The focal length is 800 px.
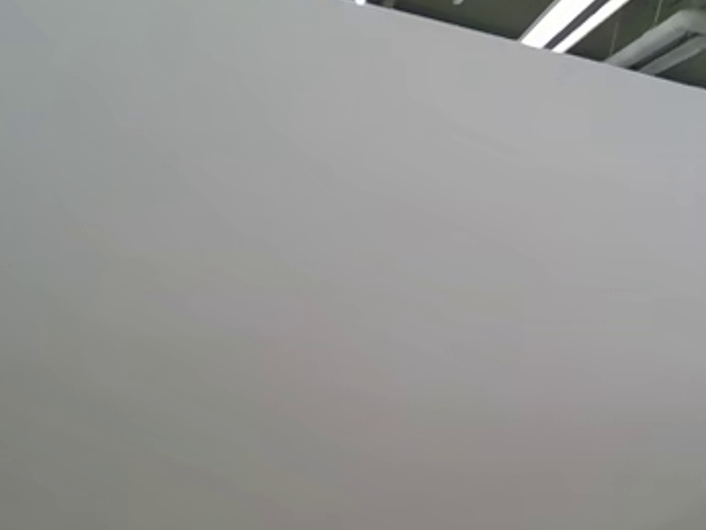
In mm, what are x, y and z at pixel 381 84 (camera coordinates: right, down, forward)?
(17, -103, 472)

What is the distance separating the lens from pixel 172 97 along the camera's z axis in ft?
1.55

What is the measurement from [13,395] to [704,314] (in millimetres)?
429

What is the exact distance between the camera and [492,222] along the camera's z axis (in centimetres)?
47.9

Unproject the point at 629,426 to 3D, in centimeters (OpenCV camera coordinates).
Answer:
(17.6, 10.3, 49.0)

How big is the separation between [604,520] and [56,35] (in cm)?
44.3

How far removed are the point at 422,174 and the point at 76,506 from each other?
29.5cm

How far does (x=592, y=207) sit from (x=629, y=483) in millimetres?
180

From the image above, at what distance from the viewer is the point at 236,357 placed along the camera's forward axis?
0.48 metres

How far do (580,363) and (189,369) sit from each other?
0.790 ft

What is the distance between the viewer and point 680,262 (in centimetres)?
48.2

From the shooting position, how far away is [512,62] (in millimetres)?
473

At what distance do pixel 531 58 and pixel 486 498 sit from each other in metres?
0.27

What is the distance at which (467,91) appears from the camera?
473 millimetres

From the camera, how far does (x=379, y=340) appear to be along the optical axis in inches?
19.02

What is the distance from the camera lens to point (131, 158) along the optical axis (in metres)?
0.47

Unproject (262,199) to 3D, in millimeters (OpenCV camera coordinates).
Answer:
(-52, -37, 476)

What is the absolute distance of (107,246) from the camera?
47.7 cm
